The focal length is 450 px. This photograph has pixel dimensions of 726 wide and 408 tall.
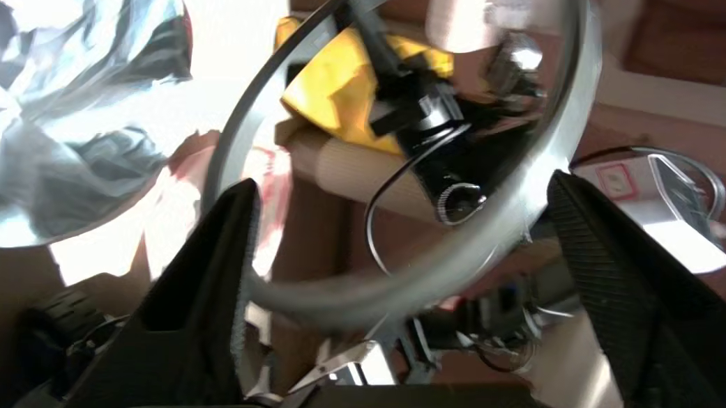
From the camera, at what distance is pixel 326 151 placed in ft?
3.434

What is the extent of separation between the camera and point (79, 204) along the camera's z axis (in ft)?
1.164

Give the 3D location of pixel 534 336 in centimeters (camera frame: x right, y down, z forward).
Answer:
(23.2, 18.1, 61.1)

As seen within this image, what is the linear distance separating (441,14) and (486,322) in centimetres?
52.7

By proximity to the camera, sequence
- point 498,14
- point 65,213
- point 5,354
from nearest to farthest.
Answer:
1. point 65,213
2. point 5,354
3. point 498,14

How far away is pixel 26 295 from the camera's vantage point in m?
0.606

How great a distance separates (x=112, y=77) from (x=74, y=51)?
0.111 feet

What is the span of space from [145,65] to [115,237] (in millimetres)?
402

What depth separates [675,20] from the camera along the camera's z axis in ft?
2.925

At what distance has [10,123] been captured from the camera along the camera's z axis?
356 millimetres

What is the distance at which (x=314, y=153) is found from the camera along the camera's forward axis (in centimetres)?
105.7

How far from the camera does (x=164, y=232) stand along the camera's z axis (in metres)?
0.770

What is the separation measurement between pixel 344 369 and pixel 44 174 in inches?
14.72

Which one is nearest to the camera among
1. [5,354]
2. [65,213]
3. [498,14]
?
[65,213]

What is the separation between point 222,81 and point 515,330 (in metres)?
0.702

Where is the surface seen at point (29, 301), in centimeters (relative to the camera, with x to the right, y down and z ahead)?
(-45.6, 13.3, 61.1)

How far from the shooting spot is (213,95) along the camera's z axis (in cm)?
87.6

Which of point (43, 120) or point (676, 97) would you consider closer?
point (43, 120)

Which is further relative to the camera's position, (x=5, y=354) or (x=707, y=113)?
(x=707, y=113)

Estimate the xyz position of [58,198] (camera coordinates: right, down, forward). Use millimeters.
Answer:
(-235, -4, 347)

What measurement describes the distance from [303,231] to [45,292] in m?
0.659

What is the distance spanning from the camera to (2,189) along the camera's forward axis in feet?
1.077

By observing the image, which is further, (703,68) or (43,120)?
(703,68)
